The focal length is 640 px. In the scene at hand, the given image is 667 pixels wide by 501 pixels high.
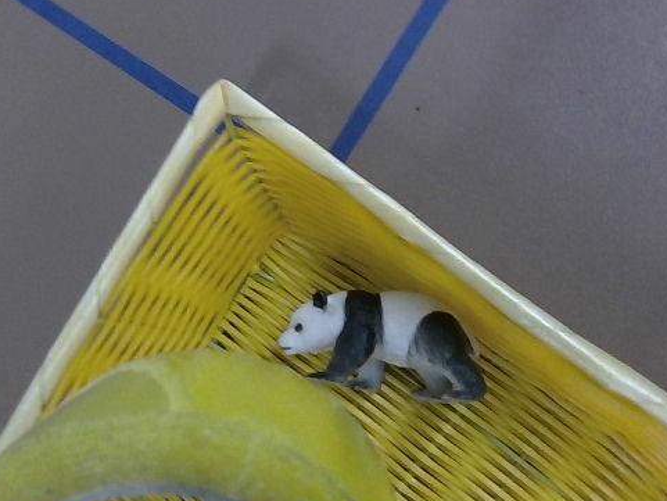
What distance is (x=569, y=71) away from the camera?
295 millimetres

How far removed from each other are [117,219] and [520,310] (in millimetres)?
210

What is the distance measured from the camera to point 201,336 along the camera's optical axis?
0.30m

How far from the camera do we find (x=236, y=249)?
11.54 inches

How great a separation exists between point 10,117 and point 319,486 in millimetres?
314

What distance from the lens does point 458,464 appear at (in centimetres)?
29.0

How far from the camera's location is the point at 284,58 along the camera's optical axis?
318 millimetres

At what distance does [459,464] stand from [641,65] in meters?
0.20

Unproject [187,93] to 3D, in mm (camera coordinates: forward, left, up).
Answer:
(326, 74, 80)

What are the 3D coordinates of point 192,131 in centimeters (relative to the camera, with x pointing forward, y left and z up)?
(25.6, 5.7, 4.8)

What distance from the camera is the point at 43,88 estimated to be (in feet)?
1.12

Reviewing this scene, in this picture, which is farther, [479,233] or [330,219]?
[479,233]

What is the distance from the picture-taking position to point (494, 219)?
299 millimetres

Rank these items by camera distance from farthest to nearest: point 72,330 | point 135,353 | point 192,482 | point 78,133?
point 78,133 > point 135,353 > point 72,330 > point 192,482

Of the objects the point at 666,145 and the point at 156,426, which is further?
the point at 666,145

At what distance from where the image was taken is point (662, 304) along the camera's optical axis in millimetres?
285

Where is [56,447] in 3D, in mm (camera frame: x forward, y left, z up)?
(106, 47, -33)

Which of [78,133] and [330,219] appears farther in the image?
[78,133]

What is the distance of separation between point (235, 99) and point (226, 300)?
3.89 inches

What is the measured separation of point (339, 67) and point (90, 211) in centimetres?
14.8

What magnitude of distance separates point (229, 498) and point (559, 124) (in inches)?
9.67

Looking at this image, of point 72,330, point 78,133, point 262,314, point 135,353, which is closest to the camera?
point 72,330

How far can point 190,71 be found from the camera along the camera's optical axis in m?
0.33
